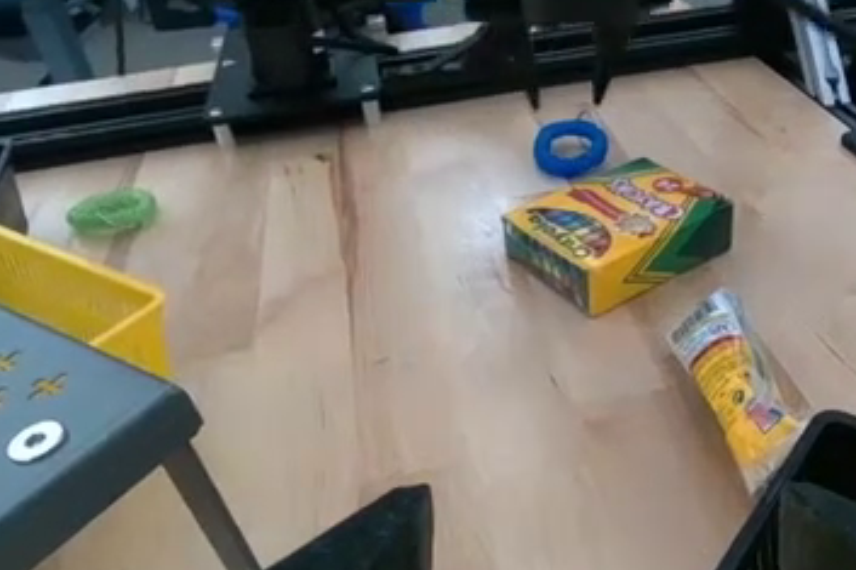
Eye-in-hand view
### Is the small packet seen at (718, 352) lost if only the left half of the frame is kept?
Yes.

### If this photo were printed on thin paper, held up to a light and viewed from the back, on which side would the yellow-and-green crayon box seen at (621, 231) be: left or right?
Left.

